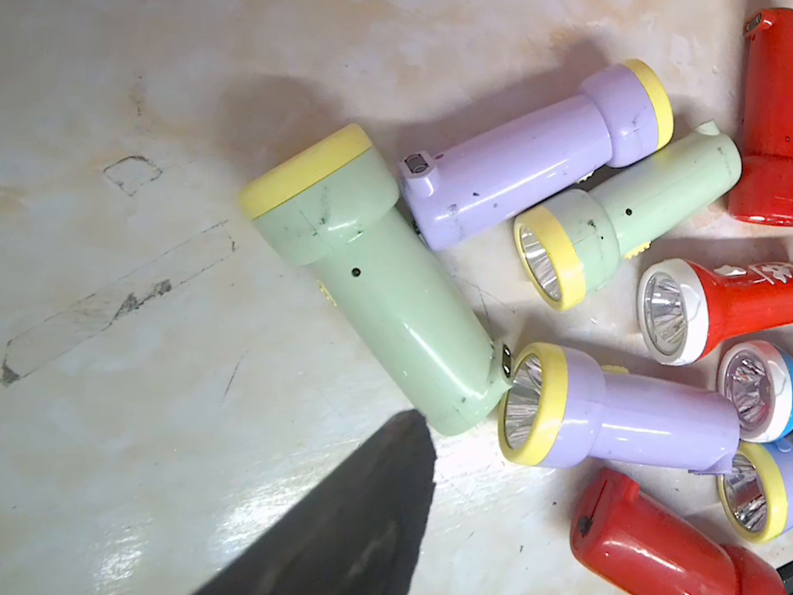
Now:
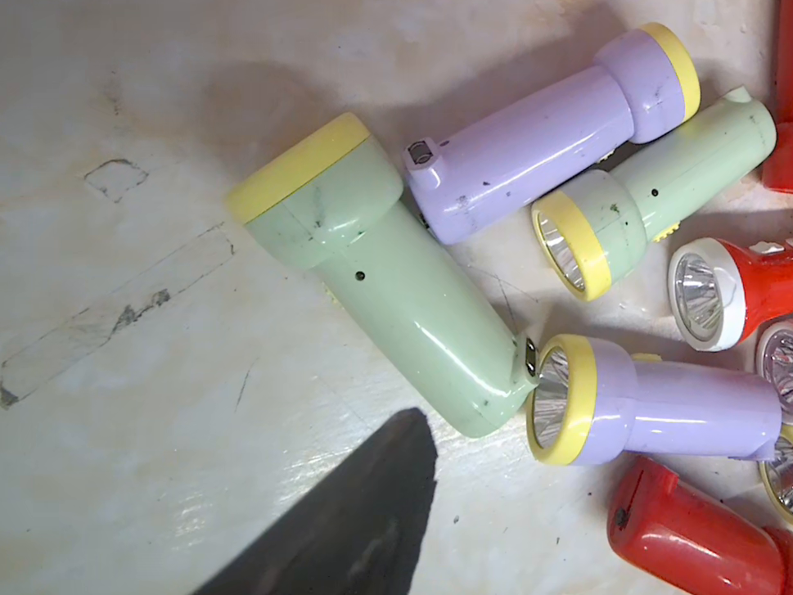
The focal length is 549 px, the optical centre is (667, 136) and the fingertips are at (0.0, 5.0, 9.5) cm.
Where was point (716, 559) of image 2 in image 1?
[673, 570]
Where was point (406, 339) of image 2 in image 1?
[393, 336]
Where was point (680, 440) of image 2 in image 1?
[643, 450]
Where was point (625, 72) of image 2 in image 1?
[606, 101]
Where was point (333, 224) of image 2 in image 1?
[335, 223]
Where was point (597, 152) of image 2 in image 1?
[578, 173]
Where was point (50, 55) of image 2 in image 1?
[83, 58]
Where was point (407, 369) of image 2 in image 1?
[391, 366]
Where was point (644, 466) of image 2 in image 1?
[608, 476]
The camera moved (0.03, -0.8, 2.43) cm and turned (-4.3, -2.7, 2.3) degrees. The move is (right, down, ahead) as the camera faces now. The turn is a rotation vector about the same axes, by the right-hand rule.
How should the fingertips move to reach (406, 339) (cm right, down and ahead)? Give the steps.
Match in image 1: (393, 336)
Lens distortion: small
Corrected for the turn = (393, 336) rotated by (4.3, 2.7, -2.3) degrees = (438, 297)
Parallax in y = 297 - 339 = -42 px
Pixels from centre = 297 - 136 = 161 px
Depth = (focal length * move down - pixels from centre * move ahead) / parallax = (549 * (-0.8) - 161 * 2.43) / (-42) = (-439.2 - 391.23) / (-42) = -830.43 / (-42) = 19.8 cm
Right of the camera: about -9.4 cm
Down from the camera: about 6.9 cm
From the fingertips = (right, down, depth) - fingertips = (-9.4, 6.9, 19.8) - (0.0, 5.0, 9.5) = (-9.4, 1.9, 10.3) cm
Between the fingers? no
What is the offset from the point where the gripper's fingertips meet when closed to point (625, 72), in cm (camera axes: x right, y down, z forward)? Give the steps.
Match in image 1: (606, 101)
Lens distortion: small, but non-square pixels can throw off triangulation
Estimated depth: about 22.7 cm
Right of the camera: about -1.7 cm
Down from the camera: about -2.5 cm
From the fingertips = (right, down, depth) - fingertips = (-1.7, -2.5, 22.7) - (0.0, 5.0, 9.5) = (-1.7, -7.5, 13.2) cm
Between the fingers? no
